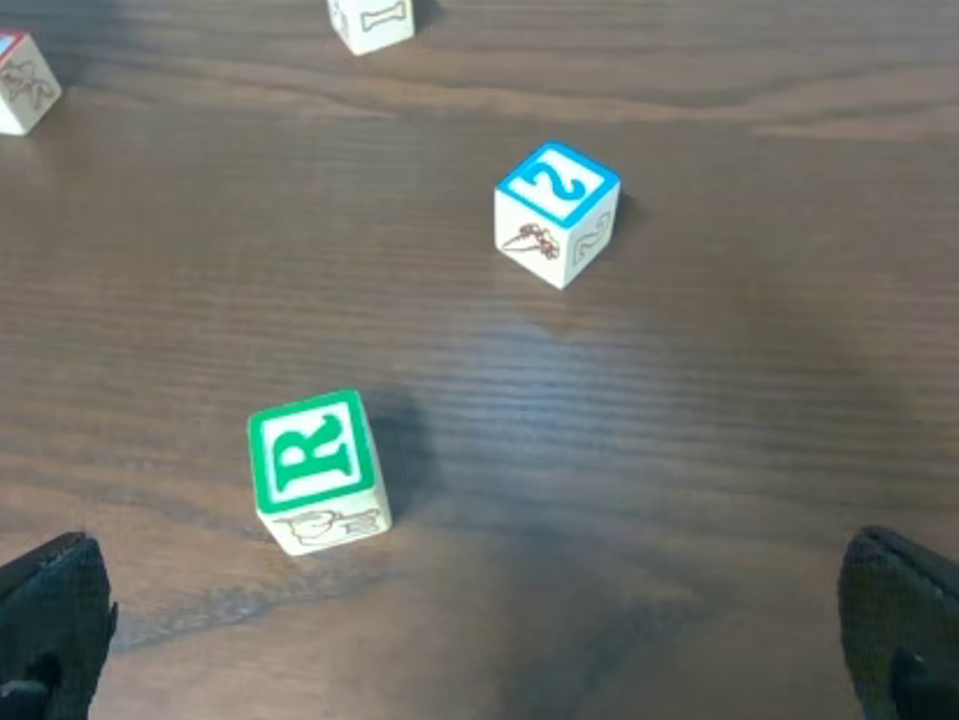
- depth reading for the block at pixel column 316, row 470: 19cm
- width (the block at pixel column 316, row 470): 3cm
